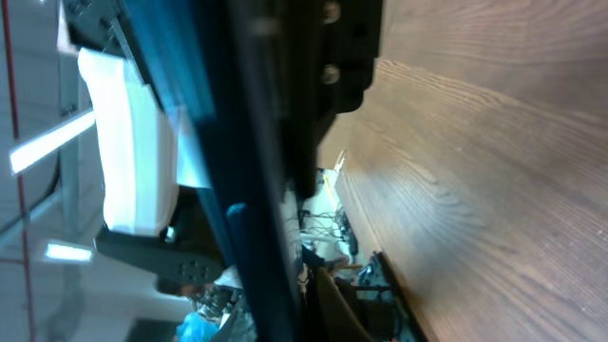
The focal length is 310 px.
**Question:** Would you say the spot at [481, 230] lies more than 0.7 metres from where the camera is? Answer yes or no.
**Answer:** no

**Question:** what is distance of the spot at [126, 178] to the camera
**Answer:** ~0.260 metres

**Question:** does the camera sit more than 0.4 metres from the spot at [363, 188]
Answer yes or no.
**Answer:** yes

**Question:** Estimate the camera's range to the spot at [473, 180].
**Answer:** ~0.457 metres

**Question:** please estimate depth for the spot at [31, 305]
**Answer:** ~3.593 metres

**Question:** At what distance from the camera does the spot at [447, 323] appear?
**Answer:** ~0.447 metres

